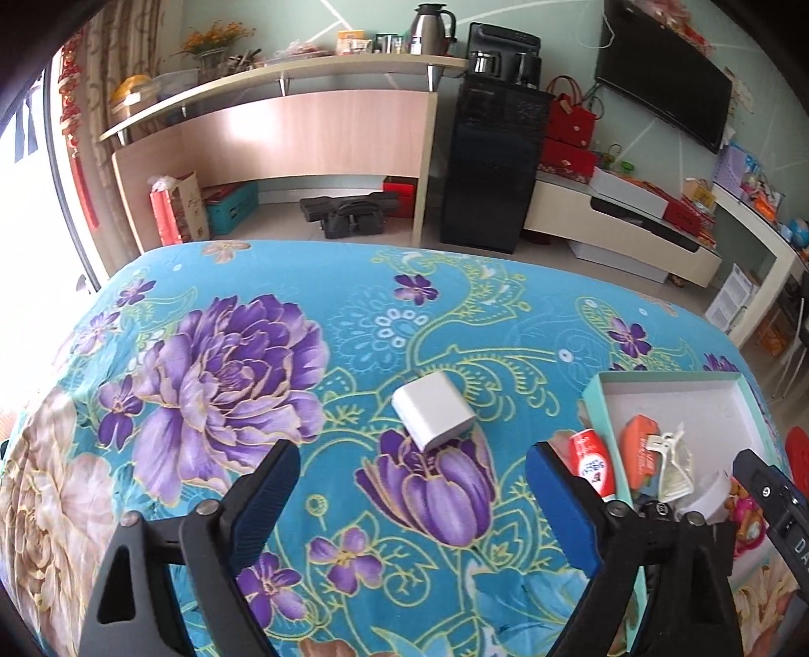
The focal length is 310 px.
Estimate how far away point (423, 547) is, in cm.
16.0
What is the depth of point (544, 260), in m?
1.229
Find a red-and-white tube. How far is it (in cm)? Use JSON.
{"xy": [590, 461], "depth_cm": 18.2}
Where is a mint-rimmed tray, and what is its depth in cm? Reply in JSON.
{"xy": [592, 400], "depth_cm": 22.1}
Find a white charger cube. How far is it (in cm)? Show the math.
Location: (434, 417)
Opposite edges: (405, 427), (459, 393)
Apparent size = √((459 − 405)² + (427 − 393)²) = 64 px
Physical size ≈ 4.3 cm
Depth = focal length × physical size / apparent size = 310 × 4.3 / 64 = 20.8 cm
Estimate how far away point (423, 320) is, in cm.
27.5
